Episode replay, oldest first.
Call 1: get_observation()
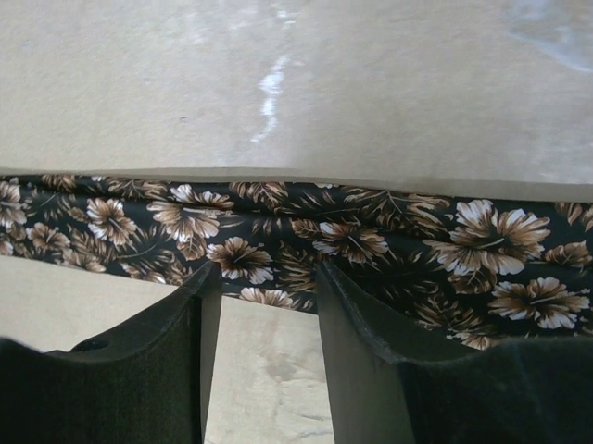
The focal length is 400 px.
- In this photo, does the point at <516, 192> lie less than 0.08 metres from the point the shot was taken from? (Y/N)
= N.
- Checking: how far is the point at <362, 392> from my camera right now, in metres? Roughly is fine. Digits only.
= 0.08
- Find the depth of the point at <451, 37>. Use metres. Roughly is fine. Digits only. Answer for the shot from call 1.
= 0.11
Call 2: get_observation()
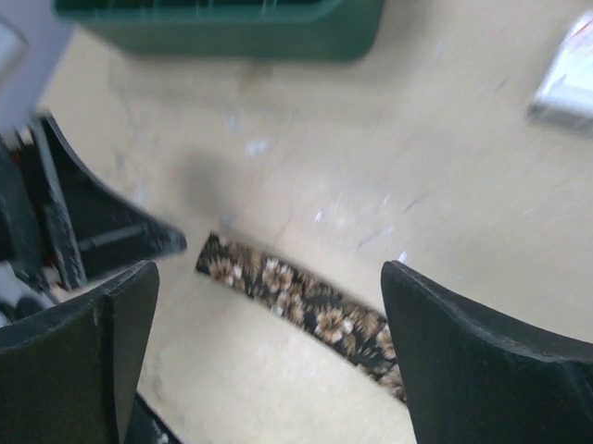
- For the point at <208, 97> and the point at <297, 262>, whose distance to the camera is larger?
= point at <208, 97>
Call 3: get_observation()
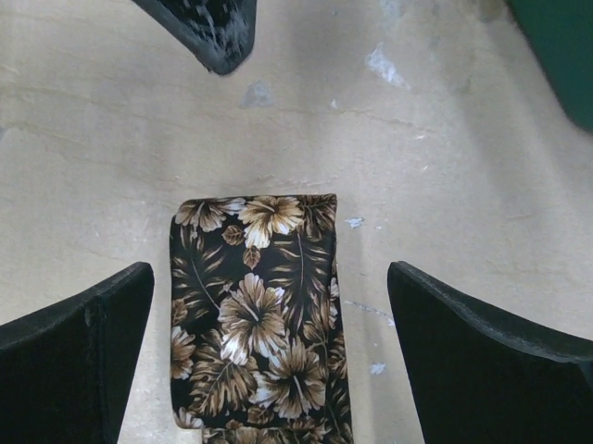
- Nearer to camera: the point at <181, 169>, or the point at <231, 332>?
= point at <231, 332>
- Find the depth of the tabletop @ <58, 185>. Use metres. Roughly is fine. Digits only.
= 0.20
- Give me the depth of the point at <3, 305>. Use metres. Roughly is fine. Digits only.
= 0.19
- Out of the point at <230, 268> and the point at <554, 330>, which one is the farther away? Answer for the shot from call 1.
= point at <230, 268>
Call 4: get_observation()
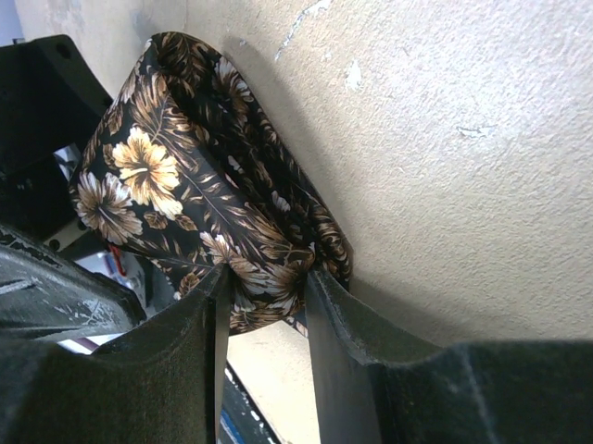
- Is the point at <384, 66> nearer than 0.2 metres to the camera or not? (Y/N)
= Y.
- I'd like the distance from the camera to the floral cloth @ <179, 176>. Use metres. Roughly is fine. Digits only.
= 0.13
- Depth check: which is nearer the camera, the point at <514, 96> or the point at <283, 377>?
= point at <514, 96>
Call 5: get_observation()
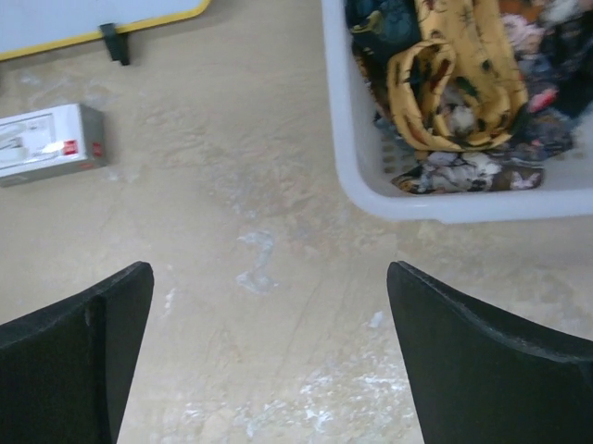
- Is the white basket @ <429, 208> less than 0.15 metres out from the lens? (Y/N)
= N.
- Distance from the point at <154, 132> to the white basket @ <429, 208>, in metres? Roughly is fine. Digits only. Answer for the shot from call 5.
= 0.26
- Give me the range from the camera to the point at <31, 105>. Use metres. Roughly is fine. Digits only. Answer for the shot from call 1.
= 0.16
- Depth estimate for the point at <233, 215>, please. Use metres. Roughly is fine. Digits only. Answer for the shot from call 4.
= 0.12
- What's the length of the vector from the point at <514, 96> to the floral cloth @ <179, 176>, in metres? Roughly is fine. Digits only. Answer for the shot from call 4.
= 0.09
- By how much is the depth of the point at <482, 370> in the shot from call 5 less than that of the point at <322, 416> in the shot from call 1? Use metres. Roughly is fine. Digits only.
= 0.11
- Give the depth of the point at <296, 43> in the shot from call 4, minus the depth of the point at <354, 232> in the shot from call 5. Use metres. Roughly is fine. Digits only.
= -0.24
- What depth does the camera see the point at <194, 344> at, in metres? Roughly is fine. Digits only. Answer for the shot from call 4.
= 0.07
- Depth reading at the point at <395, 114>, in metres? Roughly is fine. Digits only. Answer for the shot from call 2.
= 0.31
